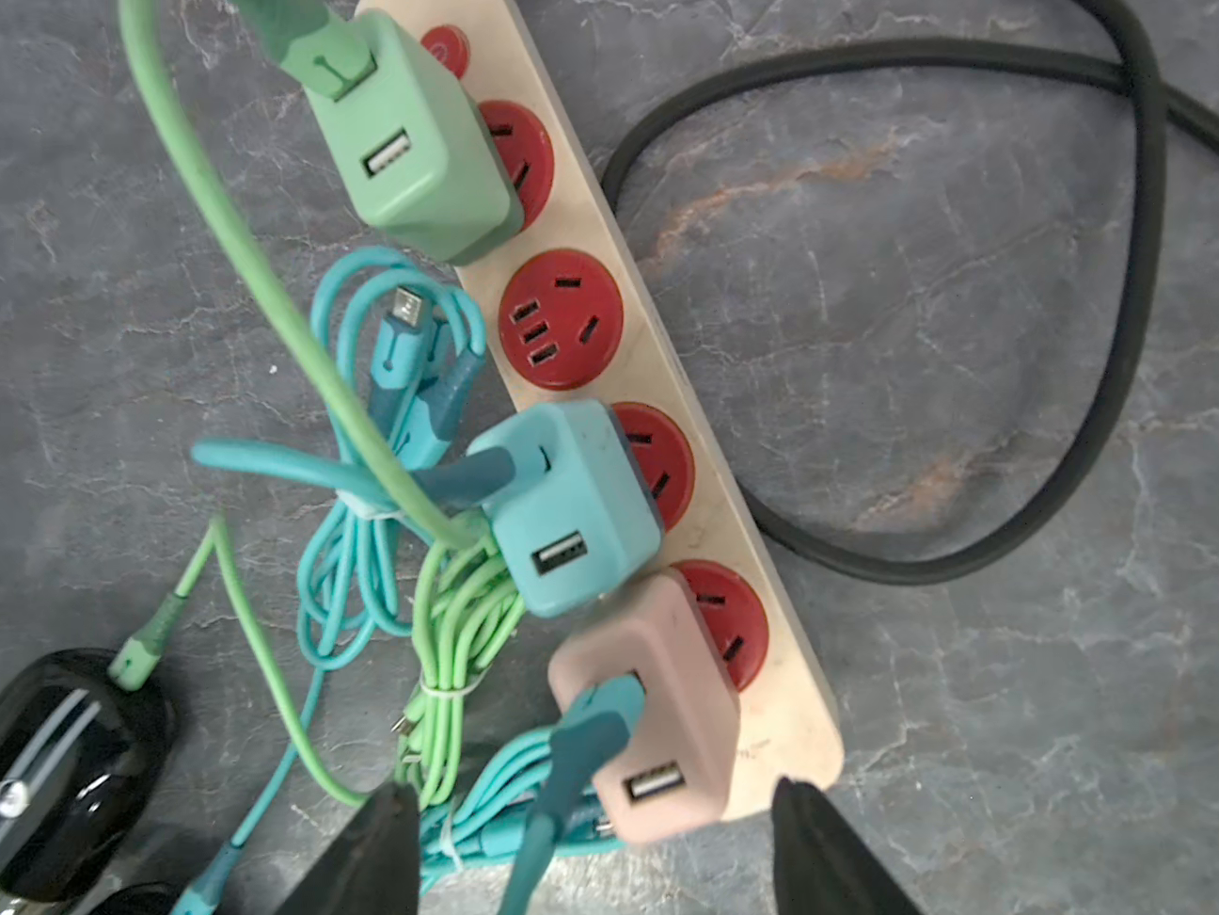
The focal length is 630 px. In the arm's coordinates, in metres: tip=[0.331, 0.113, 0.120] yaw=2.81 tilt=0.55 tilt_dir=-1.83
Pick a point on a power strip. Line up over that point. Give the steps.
Power strip: pixel (793, 733)
Going straight down, the gripper lands at: (602, 795)
Offset right in the picture: about 0.049 m
Offset up in the picture: about -0.013 m, ignoring height (the point only appears above the landing spot because of the viewpoint)
Picture right, in the arm's axes = (cos(yaw), sin(yaw)) = (cos(2.81), sin(2.81)) = (-0.946, 0.326)
Picture up, in the arm's axes = (-sin(yaw), cos(yaw)) = (-0.326, -0.946)
Move = offset right * picture right + offset up * picture up = 0.049 * (-0.946, 0.326) + (-0.013) * (-0.326, -0.946) = (-0.042, 0.028) m
New position = tip + move = (0.331, 0.113) + (-0.042, 0.028) = (0.289, 0.141) m
Distance to move = sqrt((-0.042)^2 + 0.028^2) = 0.050 m
Lined up already (within 0.02 m)? 0.050 >= 0.02, so no
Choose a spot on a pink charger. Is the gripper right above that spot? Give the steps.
Pink charger: pixel (652, 705)
Going straight down, the gripper lands at: (602, 795)
Offset right in the picture: about 0.009 m
Offset up in the picture: about 0.007 m
Picture right, in the arm's axes = (cos(yaw), sin(yaw)) = (cos(2.81), sin(2.81)) = (-0.946, 0.326)
Picture up, in the arm's axes = (-sin(yaw), cos(yaw)) = (-0.326, -0.946)
Move = offset right * picture right + offset up * picture up = 0.009 * (-0.946, 0.326) + 0.007 * (-0.326, -0.946) = (-0.011, -0.004) m
New position = tip + move = (0.331, 0.113) + (-0.011, -0.004) = (0.320, 0.109) m
Distance to move = sqrt((-0.011)^2 + (-0.004)^2) = 0.012 m
Lined up (within 0.02 m)? 0.012 < 0.02, so yes
